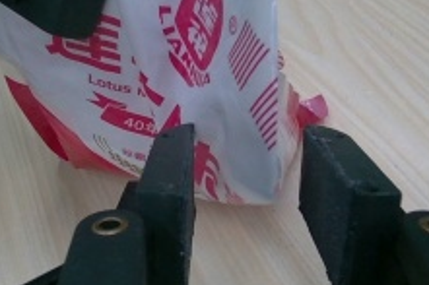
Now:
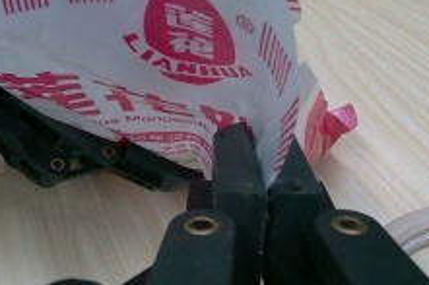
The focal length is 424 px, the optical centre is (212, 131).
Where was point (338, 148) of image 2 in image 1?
[351, 134]
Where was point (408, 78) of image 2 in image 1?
[423, 59]
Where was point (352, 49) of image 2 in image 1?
[364, 27]
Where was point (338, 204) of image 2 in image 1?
hidden
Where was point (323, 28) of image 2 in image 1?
[333, 3]
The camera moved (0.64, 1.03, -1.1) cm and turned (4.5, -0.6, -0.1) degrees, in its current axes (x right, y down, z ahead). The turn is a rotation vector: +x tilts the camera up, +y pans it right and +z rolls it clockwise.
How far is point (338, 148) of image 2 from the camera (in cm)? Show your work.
Same point in image 1: (351, 134)
Lens distortion: small
Without the rotation = (351, 134) rotated by (-4.5, 0.6, 0.1) degrees = (356, 168)
Shift in y = 168 − 148 = 20 px
Pixels from centre = 168 − 131 = 37 px
Depth = (focal length × move down − pixels from centre × move ahead) / shift = (424 × 1.03 − 37 × (-1.1)) / 20 = (436.72 − (-40.7)) / 20 = 477.42 / 20 = 23.9 cm
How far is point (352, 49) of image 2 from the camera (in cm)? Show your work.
Same point in image 1: (364, 27)
Lens distortion: small
Without the rotation = (364, 27) rotated by (-4.5, 0.6, 0.1) degrees = (367, 62)
Shift in x = 367 − 352 = 15 px
Pixels from centre = 367 − 212 = 155 px
Depth = (focal length × move right − pixels from centre × move ahead) / shift = (424 × 0.64 − 155 × (-1.1)) / 15 = (271.36 − (-170.5)) / 15 = 441.86 / 15 = 29.5 cm
